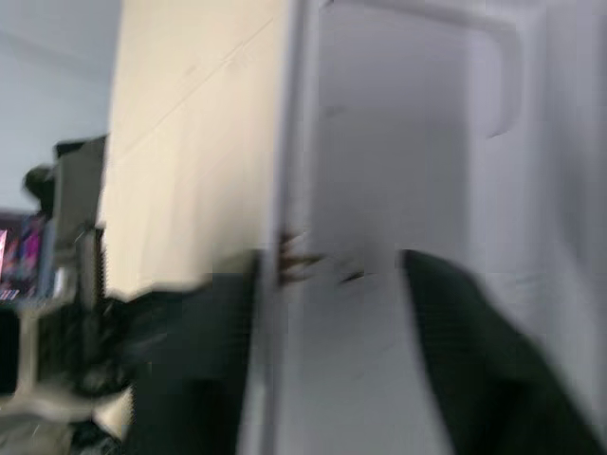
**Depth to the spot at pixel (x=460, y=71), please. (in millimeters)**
About 124 millimeters.

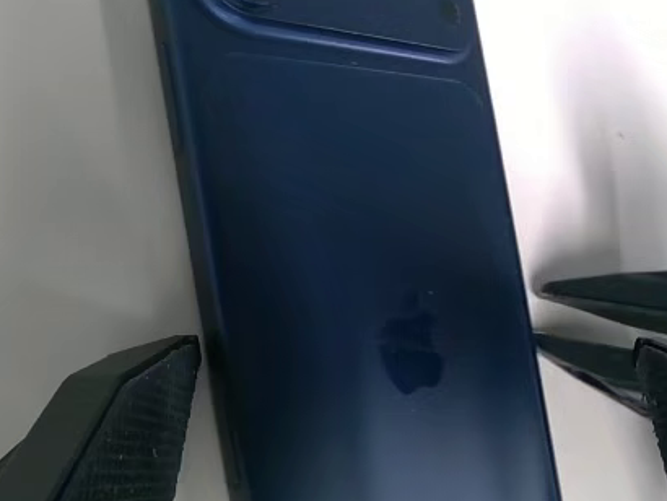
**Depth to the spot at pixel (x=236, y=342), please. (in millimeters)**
About 92 millimeters.

